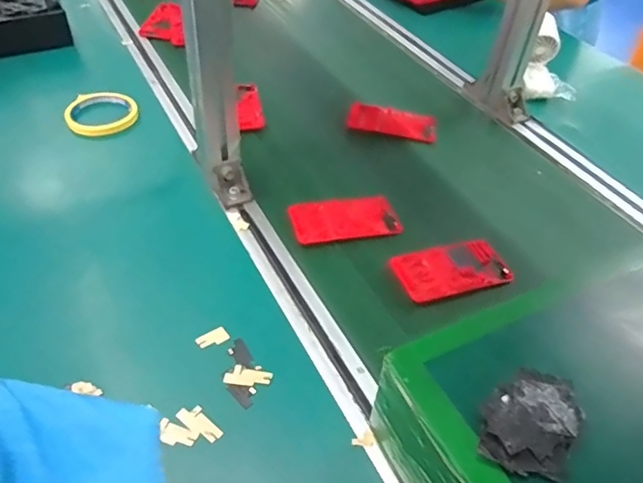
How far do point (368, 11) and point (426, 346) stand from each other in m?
0.827

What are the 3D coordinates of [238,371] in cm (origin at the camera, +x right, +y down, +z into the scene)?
(-7.3, 11.4, 47.1)

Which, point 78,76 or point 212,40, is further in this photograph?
point 78,76

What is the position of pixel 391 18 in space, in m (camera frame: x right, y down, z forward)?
(0.135, -0.430, 1.033)

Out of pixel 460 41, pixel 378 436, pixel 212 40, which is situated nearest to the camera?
pixel 378 436

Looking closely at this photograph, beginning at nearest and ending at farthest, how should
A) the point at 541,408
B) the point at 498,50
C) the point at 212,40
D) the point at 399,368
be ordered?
the point at 541,408
the point at 399,368
the point at 212,40
the point at 498,50

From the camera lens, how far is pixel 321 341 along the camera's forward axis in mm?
498

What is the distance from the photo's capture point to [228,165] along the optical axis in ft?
2.030

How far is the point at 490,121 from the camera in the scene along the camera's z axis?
2.607ft

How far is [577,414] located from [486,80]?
58.0 cm

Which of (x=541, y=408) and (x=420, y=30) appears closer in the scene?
(x=541, y=408)

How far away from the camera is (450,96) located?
835 mm

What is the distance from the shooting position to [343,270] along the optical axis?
0.579m

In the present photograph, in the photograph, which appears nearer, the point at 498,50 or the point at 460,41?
the point at 498,50

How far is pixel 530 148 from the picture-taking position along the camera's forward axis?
0.754m

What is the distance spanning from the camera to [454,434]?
0.334 meters

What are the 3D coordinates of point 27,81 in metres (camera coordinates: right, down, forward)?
(-0.442, -0.241, 0.807)

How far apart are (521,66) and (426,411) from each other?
0.593m

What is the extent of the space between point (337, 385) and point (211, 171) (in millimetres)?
290

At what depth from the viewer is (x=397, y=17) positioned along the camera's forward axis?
1.055m

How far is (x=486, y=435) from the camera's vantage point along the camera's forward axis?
325 millimetres

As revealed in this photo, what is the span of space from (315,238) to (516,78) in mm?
417

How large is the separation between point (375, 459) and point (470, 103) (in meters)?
0.587
